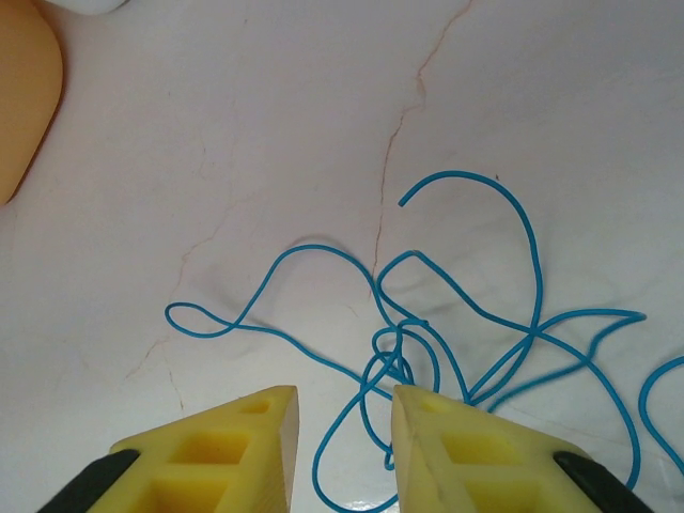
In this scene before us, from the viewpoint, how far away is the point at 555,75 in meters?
0.136

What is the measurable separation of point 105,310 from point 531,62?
24.6 cm

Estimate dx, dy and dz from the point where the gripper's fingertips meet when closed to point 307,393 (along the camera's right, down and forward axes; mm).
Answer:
(-15, 26, 88)

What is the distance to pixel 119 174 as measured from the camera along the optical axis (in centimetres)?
23.6

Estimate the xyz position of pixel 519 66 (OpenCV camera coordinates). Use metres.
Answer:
(0.061, -0.064, 0.141)

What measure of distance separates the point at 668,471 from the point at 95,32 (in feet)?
1.089

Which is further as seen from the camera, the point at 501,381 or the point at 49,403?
the point at 49,403

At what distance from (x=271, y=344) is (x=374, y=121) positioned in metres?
0.106

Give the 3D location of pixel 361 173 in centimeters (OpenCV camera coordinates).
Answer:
(0.9, -3.3, 16.8)

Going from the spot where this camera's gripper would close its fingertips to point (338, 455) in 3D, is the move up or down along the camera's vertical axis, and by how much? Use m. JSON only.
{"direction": "down", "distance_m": 0.050}

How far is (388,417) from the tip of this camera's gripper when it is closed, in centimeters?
7.9

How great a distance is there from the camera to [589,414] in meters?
0.133

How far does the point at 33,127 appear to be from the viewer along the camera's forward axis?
0.252 m

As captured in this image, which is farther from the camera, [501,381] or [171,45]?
[171,45]

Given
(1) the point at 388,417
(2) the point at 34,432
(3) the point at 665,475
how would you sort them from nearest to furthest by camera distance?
(3) the point at 665,475 → (1) the point at 388,417 → (2) the point at 34,432

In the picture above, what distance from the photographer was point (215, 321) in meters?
0.205

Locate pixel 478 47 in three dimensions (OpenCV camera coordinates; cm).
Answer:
(4.9, -7.4, 14.7)

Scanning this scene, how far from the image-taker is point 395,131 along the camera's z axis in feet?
0.530

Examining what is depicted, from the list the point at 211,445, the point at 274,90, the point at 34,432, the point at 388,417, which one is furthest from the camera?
the point at 34,432

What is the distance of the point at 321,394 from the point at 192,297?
3.27 inches

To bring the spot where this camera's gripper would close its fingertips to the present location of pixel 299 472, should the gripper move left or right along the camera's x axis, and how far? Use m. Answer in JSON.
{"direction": "left", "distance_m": 0.019}

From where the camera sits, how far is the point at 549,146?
137mm

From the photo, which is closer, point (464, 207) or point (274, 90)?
point (464, 207)

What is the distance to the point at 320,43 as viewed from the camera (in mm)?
176

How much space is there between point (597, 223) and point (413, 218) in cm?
6.1

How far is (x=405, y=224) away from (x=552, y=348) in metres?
0.066

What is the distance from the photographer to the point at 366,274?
0.551ft
